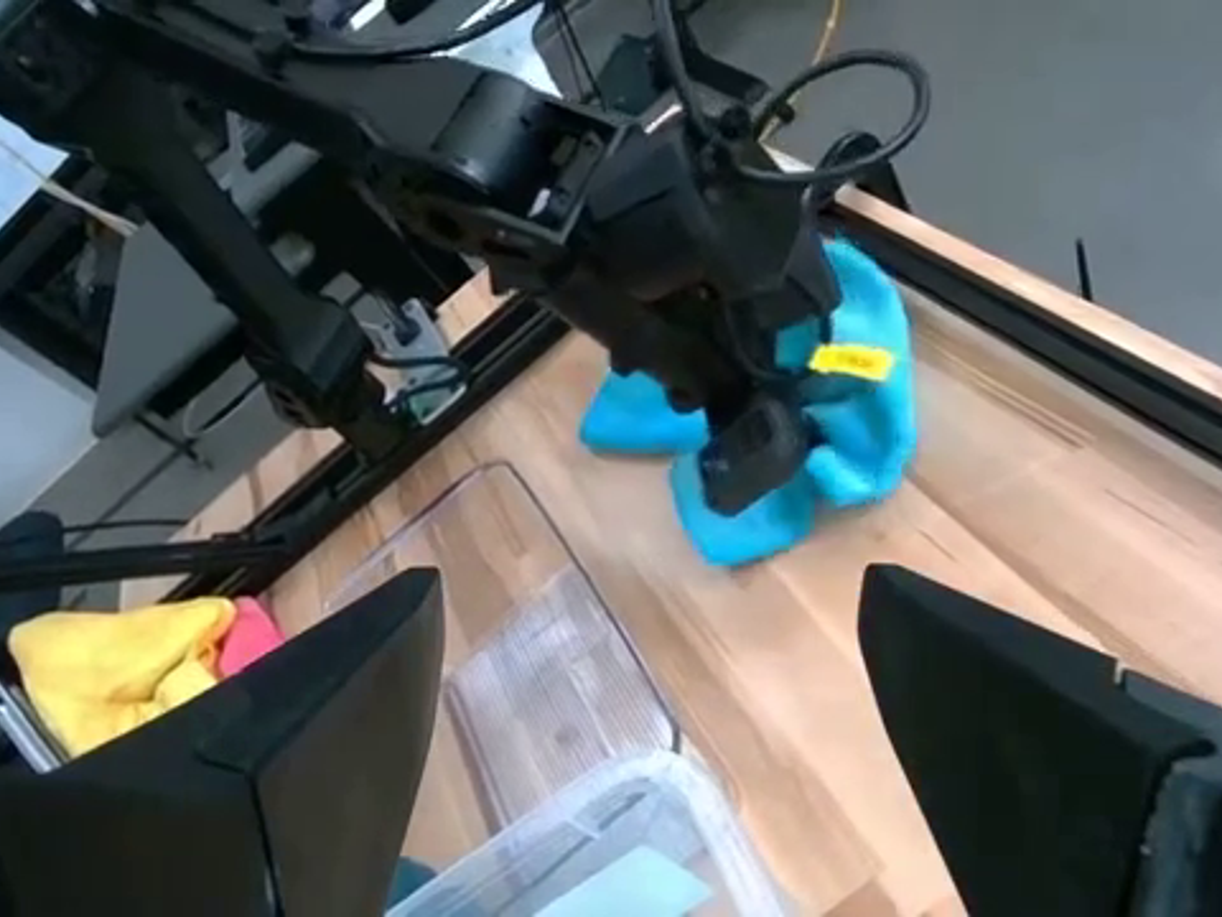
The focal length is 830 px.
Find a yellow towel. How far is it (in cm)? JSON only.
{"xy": [115, 666], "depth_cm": 66.5}
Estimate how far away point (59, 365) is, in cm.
307.6
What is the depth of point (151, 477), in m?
3.07
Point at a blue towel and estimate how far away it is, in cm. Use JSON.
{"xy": [861, 411], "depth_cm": 44.7}
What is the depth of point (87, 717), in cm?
65.0
